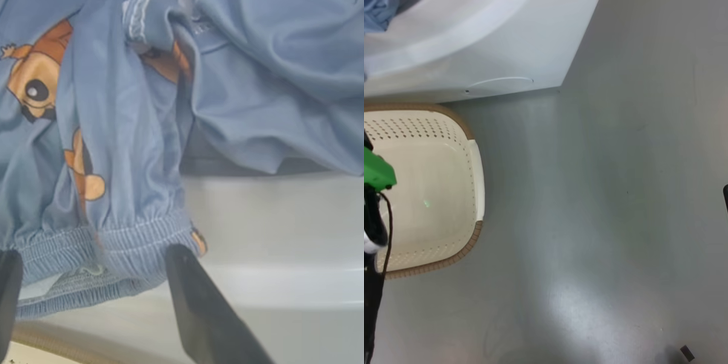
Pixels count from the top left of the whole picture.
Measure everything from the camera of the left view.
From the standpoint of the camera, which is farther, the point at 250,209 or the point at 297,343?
the point at 297,343

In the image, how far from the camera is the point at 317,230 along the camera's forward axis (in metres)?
0.17

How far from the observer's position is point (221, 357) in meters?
0.07

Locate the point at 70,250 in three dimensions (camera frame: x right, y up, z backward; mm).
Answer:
(-38, -24, -121)

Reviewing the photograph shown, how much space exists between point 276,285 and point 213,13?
0.427ft

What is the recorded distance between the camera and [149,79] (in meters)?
0.11

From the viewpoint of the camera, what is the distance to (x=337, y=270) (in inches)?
7.22

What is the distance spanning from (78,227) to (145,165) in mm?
37

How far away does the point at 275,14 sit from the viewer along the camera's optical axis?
118mm

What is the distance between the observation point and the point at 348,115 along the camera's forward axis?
0.388 ft

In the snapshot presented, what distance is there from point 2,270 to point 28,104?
5.3 cm

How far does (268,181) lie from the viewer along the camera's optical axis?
0.15 metres

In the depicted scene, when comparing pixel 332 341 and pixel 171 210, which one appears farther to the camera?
pixel 332 341

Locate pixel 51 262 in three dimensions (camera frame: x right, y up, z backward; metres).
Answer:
(-0.045, -0.029, -0.121)

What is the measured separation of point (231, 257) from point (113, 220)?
0.348 ft

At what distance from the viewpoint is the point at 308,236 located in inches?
6.81

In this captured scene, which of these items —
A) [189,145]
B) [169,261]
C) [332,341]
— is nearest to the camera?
[169,261]

